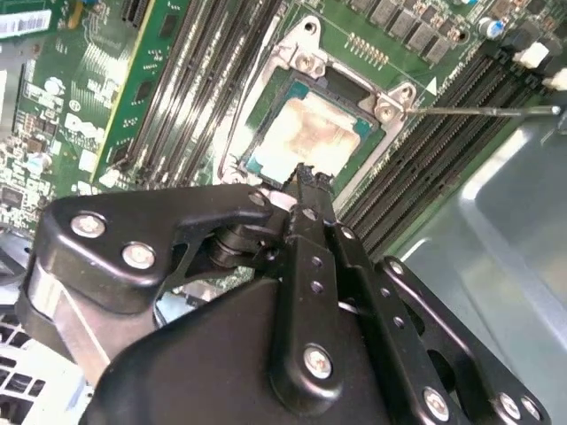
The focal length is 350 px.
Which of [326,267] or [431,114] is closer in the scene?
[326,267]

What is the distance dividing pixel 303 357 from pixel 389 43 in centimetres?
14.7

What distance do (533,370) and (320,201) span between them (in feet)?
0.335

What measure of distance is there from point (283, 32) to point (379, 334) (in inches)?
5.23

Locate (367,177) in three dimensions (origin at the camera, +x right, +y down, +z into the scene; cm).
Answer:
(4.8, -1.9, 19.6)

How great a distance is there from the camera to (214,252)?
0.354 ft

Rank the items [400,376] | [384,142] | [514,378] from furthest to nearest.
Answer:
[384,142] > [514,378] > [400,376]

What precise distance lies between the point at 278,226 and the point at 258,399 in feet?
0.212

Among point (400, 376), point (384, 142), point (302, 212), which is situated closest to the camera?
point (400, 376)

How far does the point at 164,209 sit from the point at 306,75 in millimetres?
107

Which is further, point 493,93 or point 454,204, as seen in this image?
point 454,204

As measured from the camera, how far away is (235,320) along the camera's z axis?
0.228ft

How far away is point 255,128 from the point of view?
0.583 ft

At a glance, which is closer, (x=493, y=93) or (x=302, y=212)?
(x=302, y=212)

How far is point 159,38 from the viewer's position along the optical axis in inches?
5.40

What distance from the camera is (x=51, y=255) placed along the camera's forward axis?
6.4 cm

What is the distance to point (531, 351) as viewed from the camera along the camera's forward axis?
13.3cm

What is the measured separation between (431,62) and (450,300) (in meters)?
0.116

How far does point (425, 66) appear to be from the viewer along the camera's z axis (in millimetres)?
164

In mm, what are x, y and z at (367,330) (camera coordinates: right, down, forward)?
(21, 29, 84)

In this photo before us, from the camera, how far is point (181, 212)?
89 millimetres

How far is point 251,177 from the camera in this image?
191 millimetres

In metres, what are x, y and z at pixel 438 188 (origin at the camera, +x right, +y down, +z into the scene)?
(0.089, -0.013, 0.197)
